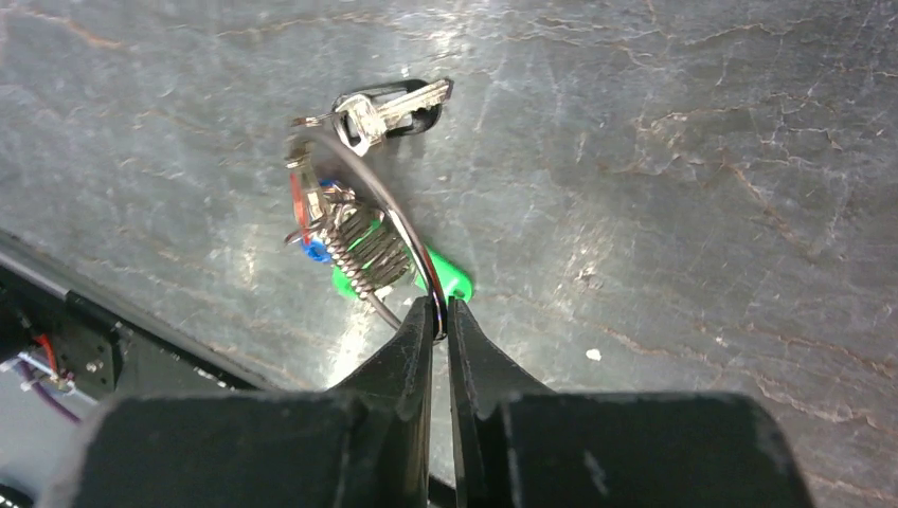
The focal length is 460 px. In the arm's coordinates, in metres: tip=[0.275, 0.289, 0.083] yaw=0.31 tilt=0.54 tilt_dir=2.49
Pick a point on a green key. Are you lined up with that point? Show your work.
Green key: at (455, 277)
Where the gripper would land: (492, 230)
Error right in the picture ≈ -0.016 m
Error up in the picture ≈ -0.025 m
Picture right, in the arm's axes = (cos(yaw), sin(yaw)) = (cos(0.31), sin(0.31)) = (0.952, 0.305)
Picture up, in the arm's axes = (-sin(yaw), cos(yaw)) = (-0.305, 0.952)
Move = error right × picture right + error up × picture up = -0.016 × (0.952, 0.305) + (-0.025) × (-0.305, 0.952) = (-0.008, -0.029) m
New position = tip + move = (0.275, 0.289) + (-0.008, -0.029) = (0.267, 0.260) m
Length of the move = √((-0.008)² + (-0.029)²) = 0.030 m
Lined up (within 0.02 m)? 0.030 ≥ 0.02, so no
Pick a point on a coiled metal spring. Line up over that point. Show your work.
Coiled metal spring: at (365, 249)
Where the gripper would land: (492, 230)
Error right in the picture ≈ -0.048 m
Error up in the picture ≈ -0.002 m
Picture right, in the arm's axes = (cos(yaw), sin(yaw)) = (cos(0.31), sin(0.31)) = (0.952, 0.305)
Picture up, in the arm's axes = (-sin(yaw), cos(yaw)) = (-0.305, 0.952)
Move = error right × picture right + error up × picture up = -0.048 × (0.952, 0.305) + (-0.002) × (-0.305, 0.952) = (-0.045, -0.017) m
New position = tip + move = (0.275, 0.289) + (-0.045, -0.017) = (0.230, 0.272) m
Length of the move = √((-0.045)² + (-0.017)²) = 0.048 m
Already lined up (within 0.02 m)? 0.048 ≥ 0.02, so no
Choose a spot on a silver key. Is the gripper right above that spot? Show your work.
Silver key: at (387, 106)
Where the gripper would land: (492, 230)
Error right in the picture ≈ -0.043 m
Error up in the picture ≈ 0.055 m
Picture right, in the arm's axes = (cos(yaw), sin(yaw)) = (cos(0.31), sin(0.31)) = (0.952, 0.305)
Picture up, in the arm's axes = (-sin(yaw), cos(yaw)) = (-0.305, 0.952)
Move = error right × picture right + error up × picture up = -0.043 × (0.952, 0.305) + 0.055 × (-0.305, 0.952) = (-0.058, 0.039) m
New position = tip + move = (0.275, 0.289) + (-0.058, 0.039) = (0.217, 0.328) m
Length of the move = √((-0.058)² + 0.039²) = 0.070 m
Lined up (within 0.02 m)? 0.070 ≥ 0.02, so no
